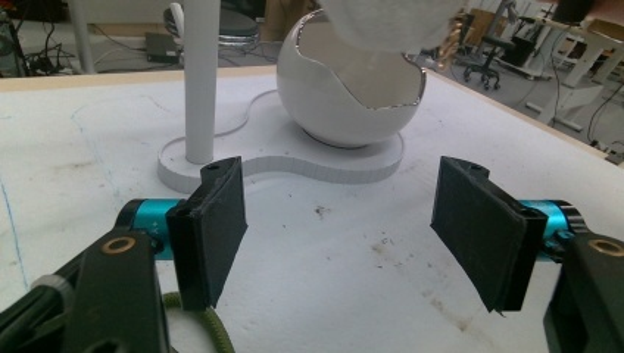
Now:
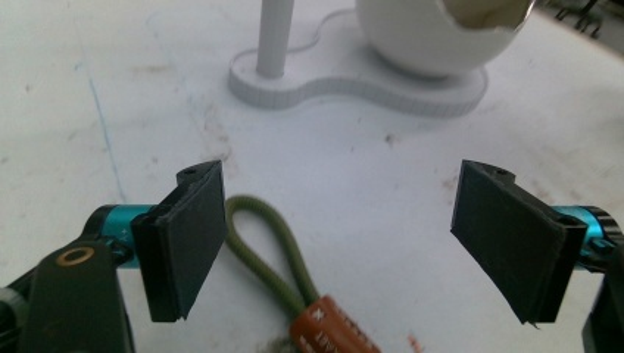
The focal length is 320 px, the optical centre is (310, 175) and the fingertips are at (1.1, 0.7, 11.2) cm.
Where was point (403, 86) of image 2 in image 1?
[329, 157]
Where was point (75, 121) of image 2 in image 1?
out of view
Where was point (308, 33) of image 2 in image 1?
[237, 115]
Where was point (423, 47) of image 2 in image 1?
[339, 124]
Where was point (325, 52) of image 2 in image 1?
[254, 132]
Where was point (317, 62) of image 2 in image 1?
[246, 143]
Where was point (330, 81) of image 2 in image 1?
[259, 160]
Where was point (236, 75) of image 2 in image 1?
[164, 164]
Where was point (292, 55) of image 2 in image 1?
[221, 137]
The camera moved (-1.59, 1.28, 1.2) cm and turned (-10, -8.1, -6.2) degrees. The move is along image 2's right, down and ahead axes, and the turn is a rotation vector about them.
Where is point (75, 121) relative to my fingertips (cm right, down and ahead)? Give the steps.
Same point in image 1: out of view, so can't triangulate
Estimated depth ≈ 17.9 cm
Right of the camera ≈ -13.3 cm
Down from the camera ≈ -3.1 cm
From the fingertips = (right, down, depth) − fingertips = (-13.3, -3.1, 17.9) − (1.1, 0.7, 11.2) = (-14.4, -3.8, 6.7) cm
Between the fingers? no
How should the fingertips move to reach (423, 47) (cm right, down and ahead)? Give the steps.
Same point in image 1: (339, 124)
Lens distortion: small
Without the rotation = (339, 124) rotated by (10, 8.1, 6.2) degrees = (397, 69)
Parallax in x = 397 − 423 = -26 px
Pixels from centre = 397 − 310 = 87 px
Depth = (focal length × move right − pixels from centre × move ahead) / parallax = (320 × (-1.59) − 87 × 1.2) / (-26) = (-508.8 − 104.4) / (-26) = -613.2 / (-26) = 23.6 cm
Right of the camera = (x − centre x) × depth / focal length = (423 − 310) × 23.6 / 320 = 8.3 cm
Down from the camera = (y − centre y) × depth / focal length = (47 − 175) × 23.6 / 320 = -9.4 cm
From the fingertips = (right, down, depth) − fingertips = (8.3, -9.4, 23.6) − (1.1, 0.7, 11.2) = (7.2, -10.1, 12.4) cm
Between the fingers? no
